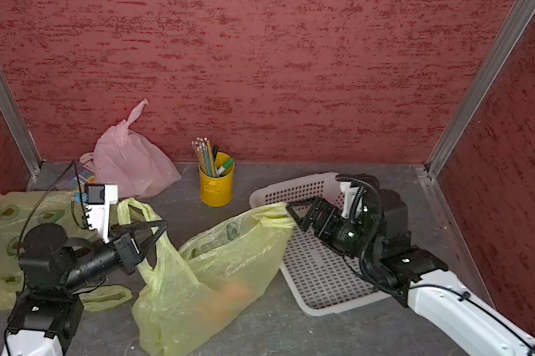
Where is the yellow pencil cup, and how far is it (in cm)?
(213, 190), 107.8 cm
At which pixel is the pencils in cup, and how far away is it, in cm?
(212, 160), 105.8 cm
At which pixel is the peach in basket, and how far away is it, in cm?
(212, 308), 77.1 cm
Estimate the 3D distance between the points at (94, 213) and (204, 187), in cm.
46.8
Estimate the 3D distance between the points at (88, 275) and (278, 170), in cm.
73.7
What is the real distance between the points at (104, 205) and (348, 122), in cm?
76.8
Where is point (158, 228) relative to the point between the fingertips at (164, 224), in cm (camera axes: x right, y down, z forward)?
-1.1, 0.5, -0.6
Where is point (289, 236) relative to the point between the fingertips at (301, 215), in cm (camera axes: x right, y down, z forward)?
-2.0, 4.3, 2.5
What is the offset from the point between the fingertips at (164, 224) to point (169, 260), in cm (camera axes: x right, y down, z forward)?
0.6, 6.1, 0.7
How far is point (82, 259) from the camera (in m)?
0.62
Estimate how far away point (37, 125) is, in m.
1.17
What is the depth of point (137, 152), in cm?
107.3
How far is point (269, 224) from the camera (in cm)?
78.0
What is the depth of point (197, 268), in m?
0.78
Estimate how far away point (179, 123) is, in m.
1.15
